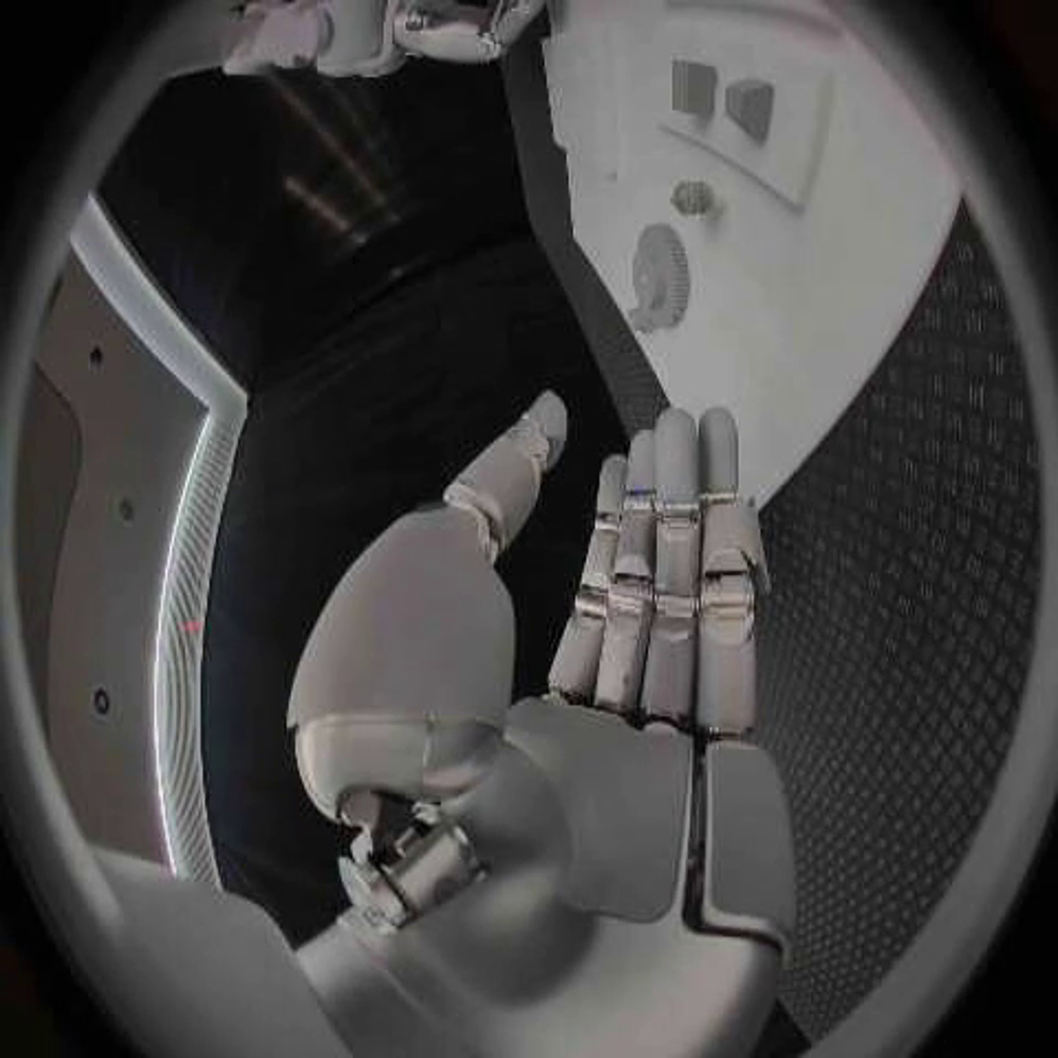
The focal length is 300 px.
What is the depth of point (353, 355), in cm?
103.9
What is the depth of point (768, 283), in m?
0.097
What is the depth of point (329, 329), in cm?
109.0
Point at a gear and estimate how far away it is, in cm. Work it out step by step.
Location: (660, 270)
Edge pixels: (655, 328), (666, 223)
Apparent size = √((666 − 655)² + (328 − 223)²) = 106 px
Actual size ≈ 6.2 cm
Depth = focal length × actual size / apparent size = 300 × 6.2 / 106 = 17.5 cm
